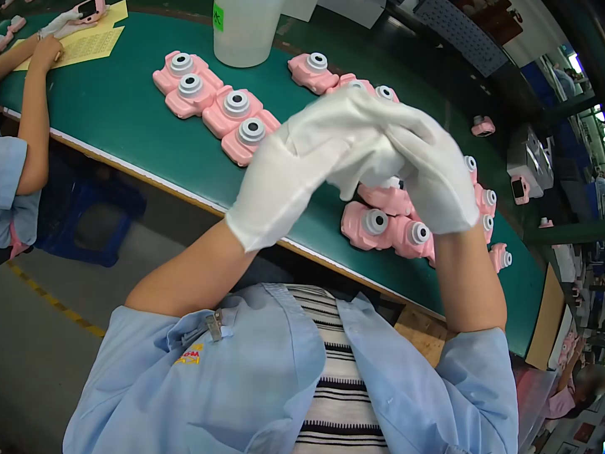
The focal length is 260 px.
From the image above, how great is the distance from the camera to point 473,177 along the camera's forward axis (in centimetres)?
45.1

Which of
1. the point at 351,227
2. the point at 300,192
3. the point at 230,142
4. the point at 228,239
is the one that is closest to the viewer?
the point at 300,192

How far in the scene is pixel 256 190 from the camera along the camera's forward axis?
19.9 cm

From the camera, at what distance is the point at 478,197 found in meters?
0.456

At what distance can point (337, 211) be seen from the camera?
36.8 cm

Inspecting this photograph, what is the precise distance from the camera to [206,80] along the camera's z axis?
1.016ft

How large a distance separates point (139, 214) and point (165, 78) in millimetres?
792

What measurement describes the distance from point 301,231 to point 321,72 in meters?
0.262

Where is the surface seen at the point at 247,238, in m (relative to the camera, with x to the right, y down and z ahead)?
(-0.046, 0.010, 0.212)

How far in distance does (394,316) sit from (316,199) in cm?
55.2

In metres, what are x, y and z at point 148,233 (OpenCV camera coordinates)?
(-0.696, 0.026, 1.018)

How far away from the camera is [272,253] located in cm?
56.6

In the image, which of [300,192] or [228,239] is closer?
[300,192]

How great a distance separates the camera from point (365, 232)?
347mm

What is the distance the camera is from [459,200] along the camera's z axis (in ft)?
0.628

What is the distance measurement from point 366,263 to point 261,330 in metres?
0.211

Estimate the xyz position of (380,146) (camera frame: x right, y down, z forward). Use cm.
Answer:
(6.7, -6.7, 20.2)

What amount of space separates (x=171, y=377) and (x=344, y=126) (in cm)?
24.3

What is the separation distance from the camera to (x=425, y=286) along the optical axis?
406 mm

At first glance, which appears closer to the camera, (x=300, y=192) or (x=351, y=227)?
(x=300, y=192)

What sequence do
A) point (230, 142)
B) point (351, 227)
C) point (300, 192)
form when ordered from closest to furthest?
point (300, 192), point (230, 142), point (351, 227)

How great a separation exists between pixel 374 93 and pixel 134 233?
40.75 inches

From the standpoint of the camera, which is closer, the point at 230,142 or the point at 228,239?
the point at 228,239
